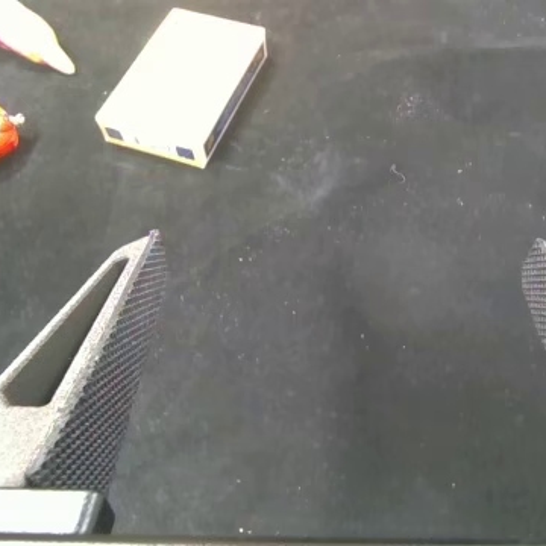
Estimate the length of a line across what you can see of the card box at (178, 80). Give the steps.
Physical size ≈ 6.4 cm
Edges: (136, 57), (235, 113)
Size in the image = √((235 − 136)² + (113 − 57)²) = 114 px
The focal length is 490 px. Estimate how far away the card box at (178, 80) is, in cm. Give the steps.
Distance = focal length × physical size / size in the image = 490 × 6.4 / 114 = 27.5 cm
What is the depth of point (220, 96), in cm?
26.3
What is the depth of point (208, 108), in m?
0.258
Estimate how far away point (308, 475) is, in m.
0.193
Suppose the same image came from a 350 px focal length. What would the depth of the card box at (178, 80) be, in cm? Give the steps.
Distance = focal length × physical size / size in the image = 350 × 6.4 / 114 = 19.6 cm
